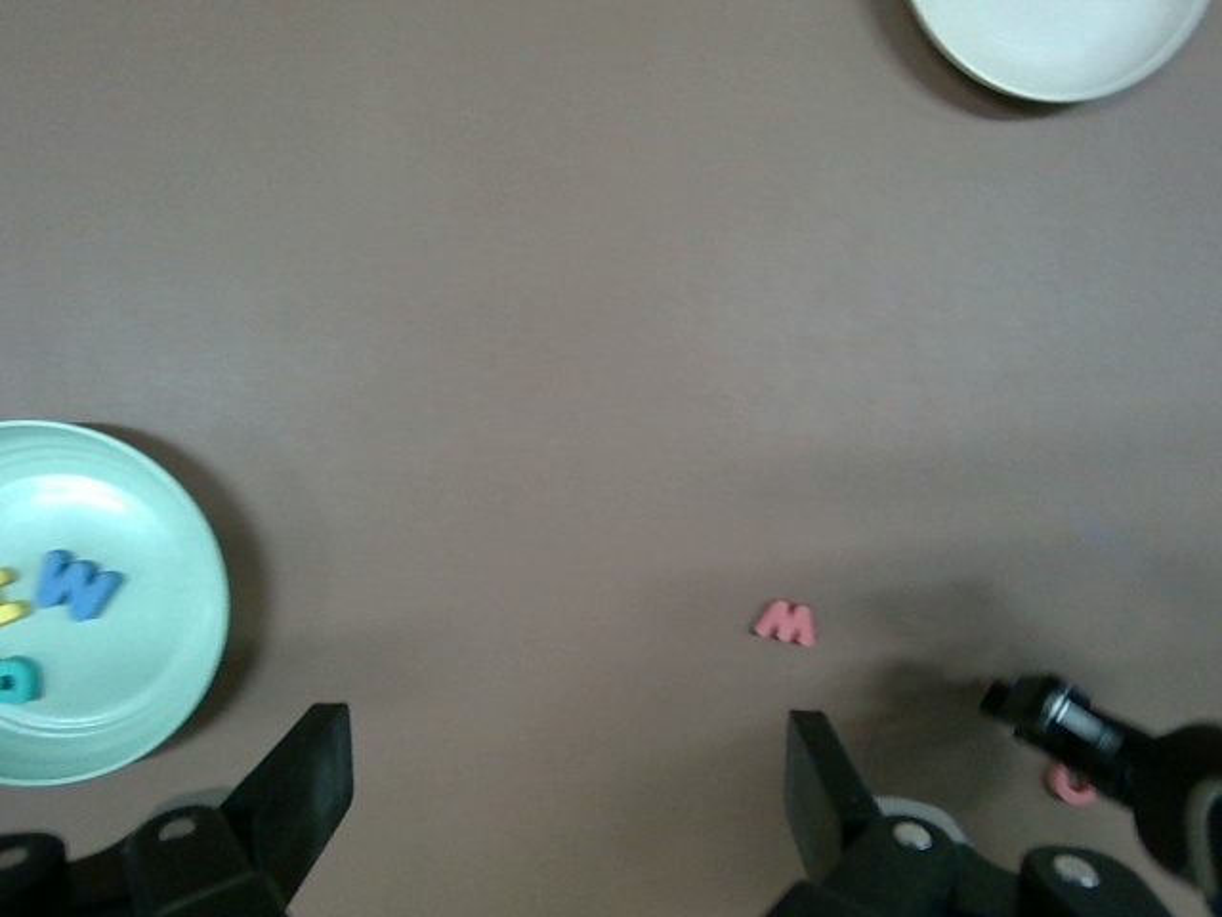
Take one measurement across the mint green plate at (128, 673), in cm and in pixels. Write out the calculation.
Physical size ~ 18.0 cm
Edge pixels: (114, 440), (114, 768)
Apparent size = 768 - 440 = 328 px
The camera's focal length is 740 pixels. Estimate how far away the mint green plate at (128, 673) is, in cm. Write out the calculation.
Depth = focal length * physical size / apparent size = 740 * 18.0 / 328 = 40.6 cm
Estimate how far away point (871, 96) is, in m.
0.442
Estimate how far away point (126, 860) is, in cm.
9.8
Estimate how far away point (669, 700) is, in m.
0.454
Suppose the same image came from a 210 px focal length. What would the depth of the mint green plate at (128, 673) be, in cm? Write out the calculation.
Depth = focal length * physical size / apparent size = 210 * 18.0 / 328 = 11.5 cm
